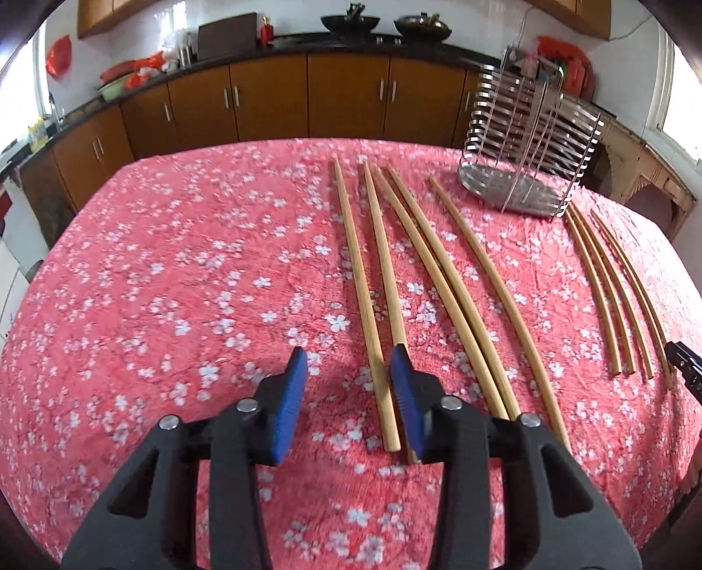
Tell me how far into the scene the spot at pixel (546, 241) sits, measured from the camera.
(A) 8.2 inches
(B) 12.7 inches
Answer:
A
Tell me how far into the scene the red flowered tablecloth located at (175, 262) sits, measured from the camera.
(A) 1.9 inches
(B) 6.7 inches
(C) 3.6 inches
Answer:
B
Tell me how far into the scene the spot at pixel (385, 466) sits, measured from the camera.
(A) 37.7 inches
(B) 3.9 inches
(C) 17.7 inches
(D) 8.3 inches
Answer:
B
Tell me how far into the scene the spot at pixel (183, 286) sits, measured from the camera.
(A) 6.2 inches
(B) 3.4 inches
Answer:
A
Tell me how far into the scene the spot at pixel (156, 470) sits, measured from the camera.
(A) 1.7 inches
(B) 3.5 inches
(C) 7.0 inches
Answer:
A
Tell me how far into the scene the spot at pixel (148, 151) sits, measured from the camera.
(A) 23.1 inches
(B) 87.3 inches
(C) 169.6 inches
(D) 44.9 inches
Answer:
D
